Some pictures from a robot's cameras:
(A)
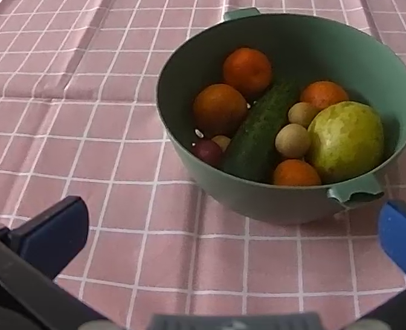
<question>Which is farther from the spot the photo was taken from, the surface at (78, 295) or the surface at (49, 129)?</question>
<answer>The surface at (49, 129)</answer>
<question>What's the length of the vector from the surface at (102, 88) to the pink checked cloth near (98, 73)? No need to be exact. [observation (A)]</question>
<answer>29 mm</answer>
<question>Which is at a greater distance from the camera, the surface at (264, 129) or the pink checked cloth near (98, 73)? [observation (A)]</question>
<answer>The pink checked cloth near (98, 73)</answer>
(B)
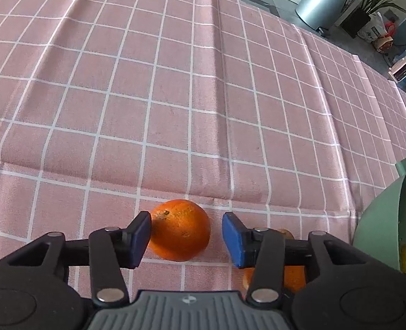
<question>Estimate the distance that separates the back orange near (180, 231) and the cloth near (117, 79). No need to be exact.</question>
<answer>159 mm</answer>
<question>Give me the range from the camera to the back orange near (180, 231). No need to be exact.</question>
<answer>142 mm</answer>
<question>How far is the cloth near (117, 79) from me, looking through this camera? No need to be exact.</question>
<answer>227 mm</answer>
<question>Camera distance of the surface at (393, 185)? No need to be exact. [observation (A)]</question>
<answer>351 mm</answer>
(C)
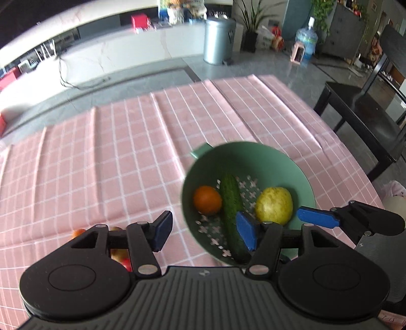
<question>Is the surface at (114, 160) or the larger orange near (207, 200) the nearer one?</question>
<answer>The larger orange near (207, 200)</answer>
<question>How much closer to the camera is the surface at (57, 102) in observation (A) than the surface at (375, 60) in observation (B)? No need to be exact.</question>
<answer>1179 mm</answer>
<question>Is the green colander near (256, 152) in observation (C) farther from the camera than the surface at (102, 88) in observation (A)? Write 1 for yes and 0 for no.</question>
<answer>0</answer>
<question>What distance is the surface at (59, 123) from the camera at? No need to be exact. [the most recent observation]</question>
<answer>420 mm</answer>
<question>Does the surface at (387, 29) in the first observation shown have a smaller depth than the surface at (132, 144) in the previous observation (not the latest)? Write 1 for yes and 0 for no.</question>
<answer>0</answer>
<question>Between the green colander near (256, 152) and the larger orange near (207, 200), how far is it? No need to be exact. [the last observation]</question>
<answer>114 mm</answer>
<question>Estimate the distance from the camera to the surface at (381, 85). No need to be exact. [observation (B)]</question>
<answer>472 mm</answer>
